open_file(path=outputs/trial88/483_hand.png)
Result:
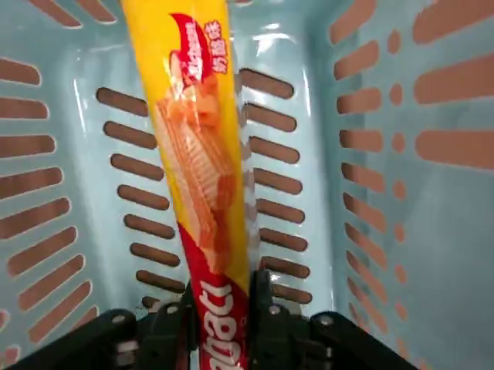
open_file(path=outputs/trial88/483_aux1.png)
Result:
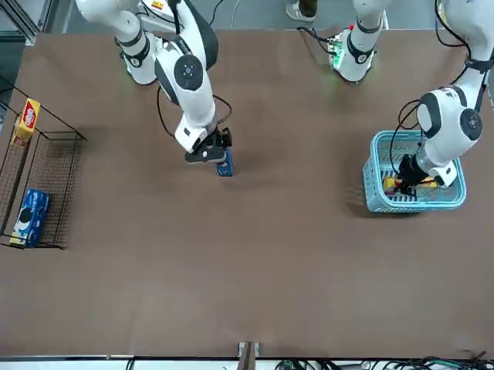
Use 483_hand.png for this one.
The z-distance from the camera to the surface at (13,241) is 147 millimeters.
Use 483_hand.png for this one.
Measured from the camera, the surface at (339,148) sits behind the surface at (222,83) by 106 millimeters.
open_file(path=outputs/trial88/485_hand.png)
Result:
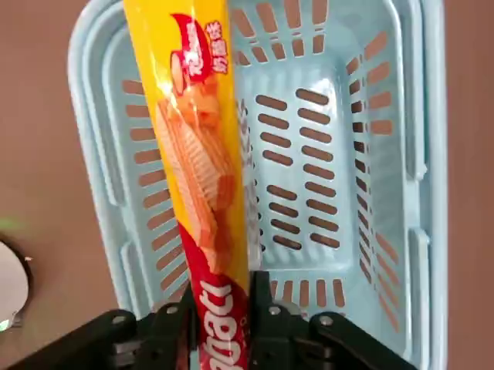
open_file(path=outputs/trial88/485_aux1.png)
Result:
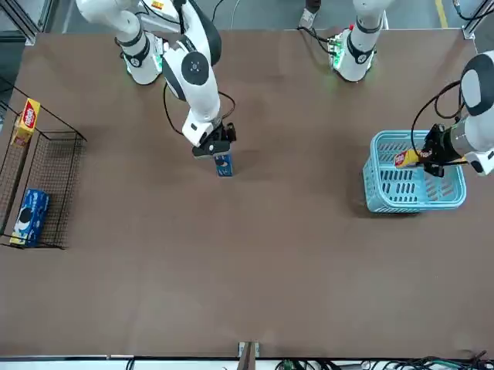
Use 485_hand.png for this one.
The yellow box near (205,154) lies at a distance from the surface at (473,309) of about 424 millimeters.
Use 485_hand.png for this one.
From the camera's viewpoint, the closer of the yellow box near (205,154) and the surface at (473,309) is the yellow box near (205,154).
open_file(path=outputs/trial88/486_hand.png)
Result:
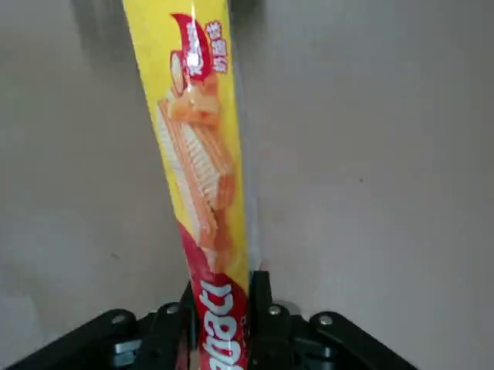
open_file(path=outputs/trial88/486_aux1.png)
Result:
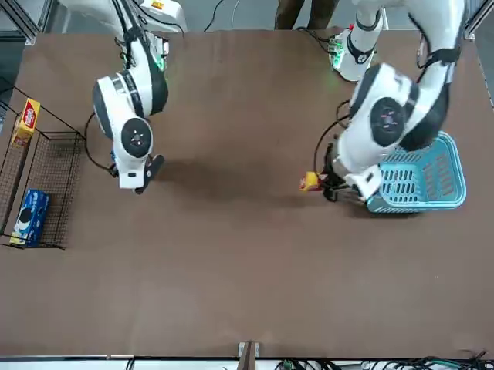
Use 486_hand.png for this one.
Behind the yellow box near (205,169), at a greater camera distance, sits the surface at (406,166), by 305 millimeters.
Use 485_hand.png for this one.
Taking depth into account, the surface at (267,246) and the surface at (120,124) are 238 millimeters apart.
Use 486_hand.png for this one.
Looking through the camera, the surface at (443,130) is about 378 millimeters away.
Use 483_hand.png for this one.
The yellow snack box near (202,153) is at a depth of 82 millimeters.
